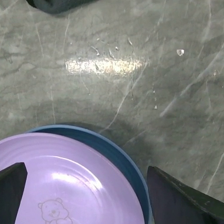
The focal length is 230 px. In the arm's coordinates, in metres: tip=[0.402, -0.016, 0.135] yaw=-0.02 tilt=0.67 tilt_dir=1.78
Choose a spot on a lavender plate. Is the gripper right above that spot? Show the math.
Lavender plate: pixel (66, 217)
Spot straight below the gripper: (106, 139)
Error right in the image ≈ -0.041 m
Error up in the image ≈ -0.090 m
Image right, in the arm's axes = (cos(yaw), sin(yaw)) = (cos(-0.02), sin(-0.02)) = (1.000, -0.020)
Image up, in the arm's axes = (-sin(yaw), cos(yaw)) = (0.020, 1.000)
Move = error right × image right + error up × image up = -0.041 × (1.000, -0.020) + (-0.090) × (0.020, 1.000) = (-0.043, -0.089) m
Goal = tip + move = (0.402, -0.016) + (-0.043, -0.089) = (0.359, -0.105) m
Length of the move = √((-0.043)² + (-0.089)²) = 0.099 m
Lined up (within 0.02 m)? 0.099 ≥ 0.02, so no
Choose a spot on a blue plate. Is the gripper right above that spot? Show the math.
Blue plate: pixel (129, 170)
Spot straight below the gripper: (106, 139)
Error right in the image ≈ 0.026 m
Error up in the image ≈ -0.032 m
Image right, in the arm's axes = (cos(yaw), sin(yaw)) = (cos(-0.02), sin(-0.02)) = (1.000, -0.020)
Image up, in the arm's axes = (-sin(yaw), cos(yaw)) = (0.020, 1.000)
Move = error right × image right + error up × image up = 0.026 × (1.000, -0.020) + (-0.032) × (0.020, 1.000) = (0.025, -0.033) m
Goal = tip + move = (0.402, -0.016) + (0.025, -0.033) = (0.427, -0.049) m
Length of the move = √(0.025² + (-0.033)²) = 0.041 m
Lined up (within 0.02 m)? 0.041 ≥ 0.02, so no
